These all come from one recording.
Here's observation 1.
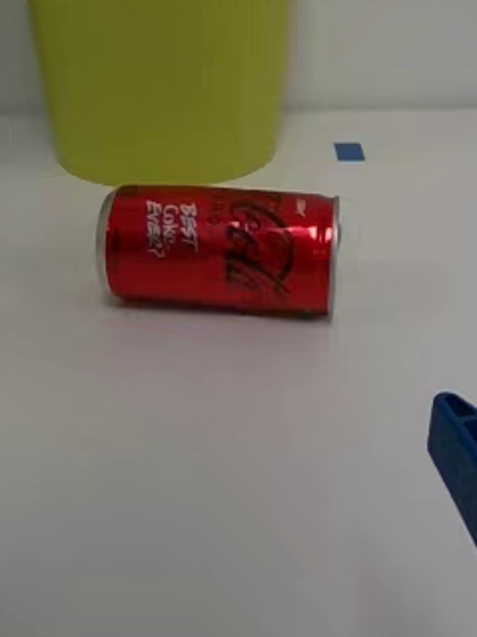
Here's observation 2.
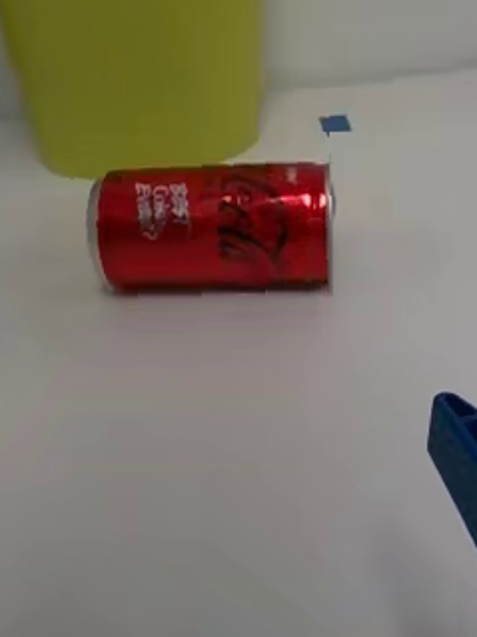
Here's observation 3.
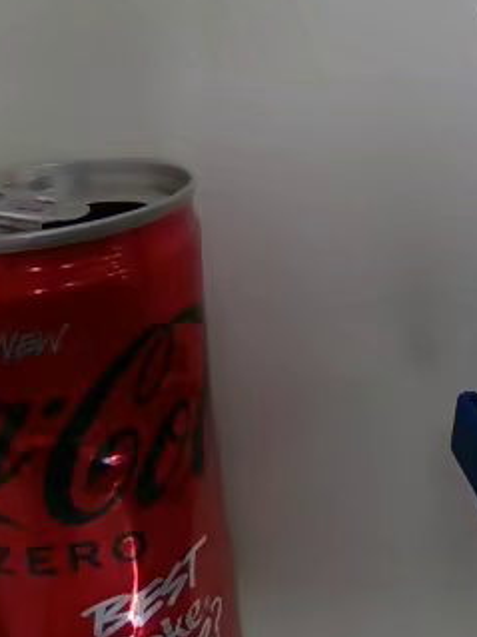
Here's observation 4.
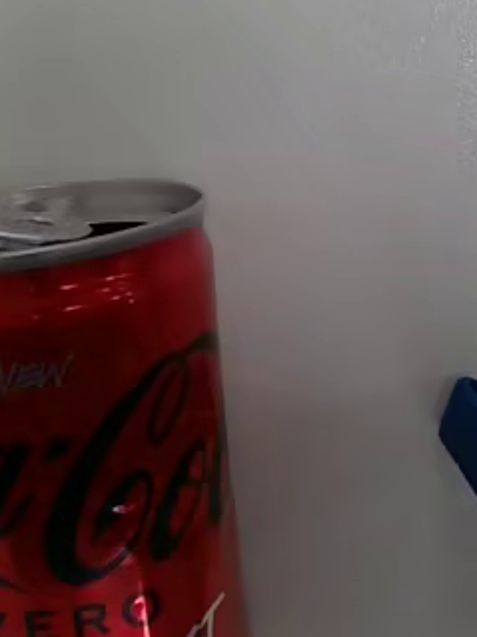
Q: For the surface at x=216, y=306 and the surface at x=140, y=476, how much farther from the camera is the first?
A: 1.5 inches
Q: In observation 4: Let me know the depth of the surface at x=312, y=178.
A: 5.4 inches
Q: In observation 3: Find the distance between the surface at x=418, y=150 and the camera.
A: 5.6 inches
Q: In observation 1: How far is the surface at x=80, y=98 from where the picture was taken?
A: 18.5 inches
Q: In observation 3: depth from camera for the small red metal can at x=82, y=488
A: 4.8 inches
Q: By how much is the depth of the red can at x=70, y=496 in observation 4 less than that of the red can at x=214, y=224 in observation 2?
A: 8.7 inches
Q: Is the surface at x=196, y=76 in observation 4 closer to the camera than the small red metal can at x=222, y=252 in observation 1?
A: yes
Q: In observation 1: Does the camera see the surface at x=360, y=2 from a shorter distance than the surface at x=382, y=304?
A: no
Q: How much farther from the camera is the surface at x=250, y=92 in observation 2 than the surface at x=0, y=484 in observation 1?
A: 9.3 inches
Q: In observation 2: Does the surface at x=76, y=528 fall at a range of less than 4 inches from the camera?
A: no
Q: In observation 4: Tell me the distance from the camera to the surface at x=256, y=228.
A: 5.6 inches
